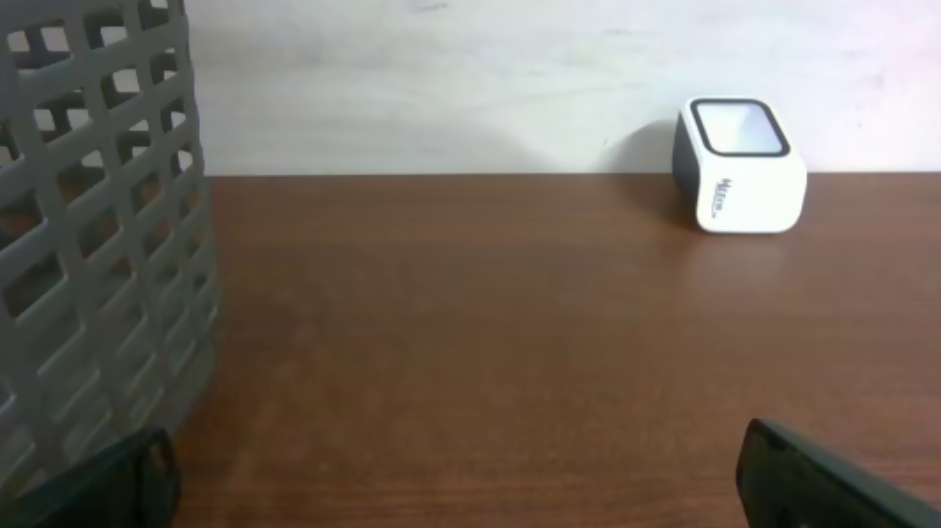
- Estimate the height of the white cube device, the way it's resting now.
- 8.6 centimeters
